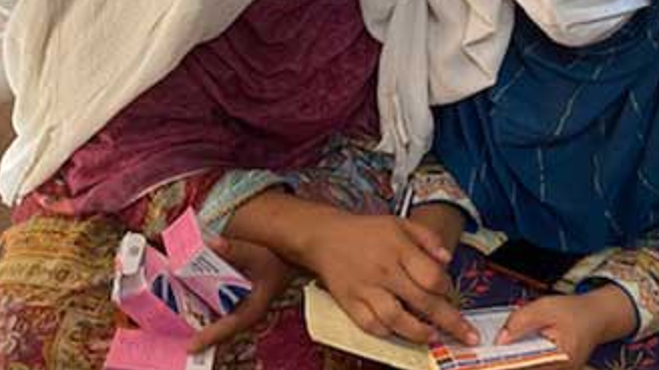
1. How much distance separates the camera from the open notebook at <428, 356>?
approximately 73.2 inches
